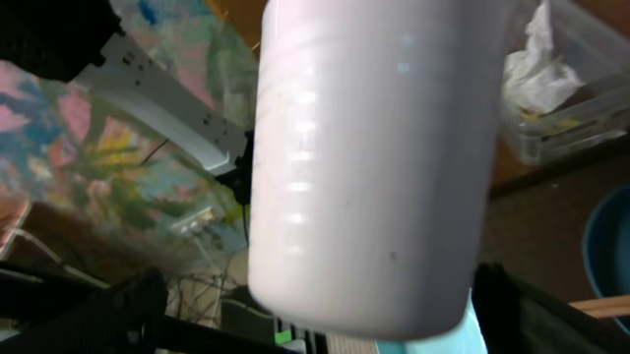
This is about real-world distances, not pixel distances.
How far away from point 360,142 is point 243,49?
974mm

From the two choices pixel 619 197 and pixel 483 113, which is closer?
pixel 483 113

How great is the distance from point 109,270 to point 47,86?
3.191ft

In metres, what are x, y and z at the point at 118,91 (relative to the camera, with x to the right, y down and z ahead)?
(-0.204, -0.088, 0.334)

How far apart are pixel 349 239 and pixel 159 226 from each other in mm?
1653

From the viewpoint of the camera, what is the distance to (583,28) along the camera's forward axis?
38.0cm

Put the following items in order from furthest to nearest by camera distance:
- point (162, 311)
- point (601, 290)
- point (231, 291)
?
point (231, 291), point (601, 290), point (162, 311)

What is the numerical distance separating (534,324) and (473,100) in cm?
5.2

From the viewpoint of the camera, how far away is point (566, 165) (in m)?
0.379

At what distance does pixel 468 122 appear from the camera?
7.3 cm

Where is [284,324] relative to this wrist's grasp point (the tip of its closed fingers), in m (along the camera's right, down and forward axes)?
(-0.037, 0.172, 0.345)

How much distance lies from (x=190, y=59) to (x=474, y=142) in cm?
101.0

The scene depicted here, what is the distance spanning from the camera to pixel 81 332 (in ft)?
0.204

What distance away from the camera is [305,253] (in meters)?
0.075

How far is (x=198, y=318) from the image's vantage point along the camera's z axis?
1.673 metres

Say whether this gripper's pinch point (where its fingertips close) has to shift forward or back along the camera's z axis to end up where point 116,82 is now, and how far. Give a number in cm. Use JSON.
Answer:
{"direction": "forward", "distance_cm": 23.1}

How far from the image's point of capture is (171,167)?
1.283m

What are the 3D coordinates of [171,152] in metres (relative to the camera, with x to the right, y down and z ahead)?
(-0.540, -0.087, 1.227)

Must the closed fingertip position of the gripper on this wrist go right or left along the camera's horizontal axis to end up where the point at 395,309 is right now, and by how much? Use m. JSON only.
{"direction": "right", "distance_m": 0.018}

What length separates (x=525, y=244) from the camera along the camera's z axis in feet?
1.180

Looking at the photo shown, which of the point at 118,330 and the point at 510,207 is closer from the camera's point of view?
the point at 118,330

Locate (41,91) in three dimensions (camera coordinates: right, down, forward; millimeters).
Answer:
(-844, -261, 988)

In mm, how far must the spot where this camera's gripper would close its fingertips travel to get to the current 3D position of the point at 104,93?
346

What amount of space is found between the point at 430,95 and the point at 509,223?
1.253 feet

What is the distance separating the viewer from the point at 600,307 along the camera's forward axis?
258 millimetres

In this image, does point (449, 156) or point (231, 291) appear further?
point (231, 291)

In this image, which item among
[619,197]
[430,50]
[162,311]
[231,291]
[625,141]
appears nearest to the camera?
[430,50]
